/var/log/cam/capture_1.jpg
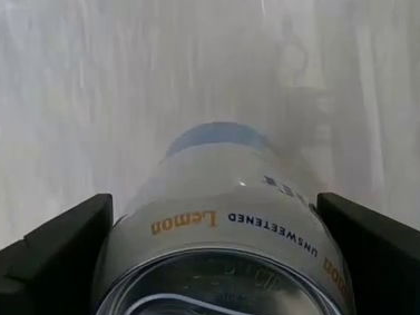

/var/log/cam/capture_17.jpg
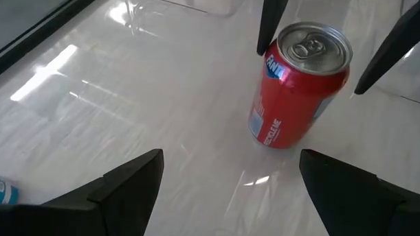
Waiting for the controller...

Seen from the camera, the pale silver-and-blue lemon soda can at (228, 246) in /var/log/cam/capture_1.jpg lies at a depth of 3 inches.
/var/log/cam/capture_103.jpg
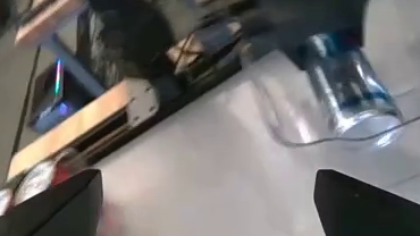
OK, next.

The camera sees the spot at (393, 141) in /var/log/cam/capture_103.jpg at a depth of 14 inches.
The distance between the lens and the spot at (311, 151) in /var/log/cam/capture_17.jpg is 4 inches.
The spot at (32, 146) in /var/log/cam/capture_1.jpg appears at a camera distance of 9 inches.
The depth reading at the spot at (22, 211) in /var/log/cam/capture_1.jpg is 10 inches.
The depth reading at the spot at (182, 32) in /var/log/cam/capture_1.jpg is 8 inches.
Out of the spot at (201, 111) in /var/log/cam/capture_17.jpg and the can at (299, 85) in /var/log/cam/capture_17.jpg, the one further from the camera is the spot at (201, 111) in /var/log/cam/capture_17.jpg.
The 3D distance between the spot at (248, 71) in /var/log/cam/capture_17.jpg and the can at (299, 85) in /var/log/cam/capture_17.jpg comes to 6 inches.
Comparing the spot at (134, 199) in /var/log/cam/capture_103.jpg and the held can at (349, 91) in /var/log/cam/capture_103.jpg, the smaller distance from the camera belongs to the held can at (349, 91) in /var/log/cam/capture_103.jpg.
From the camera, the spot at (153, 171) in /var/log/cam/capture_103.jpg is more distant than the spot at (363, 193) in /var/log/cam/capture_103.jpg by 16 inches.
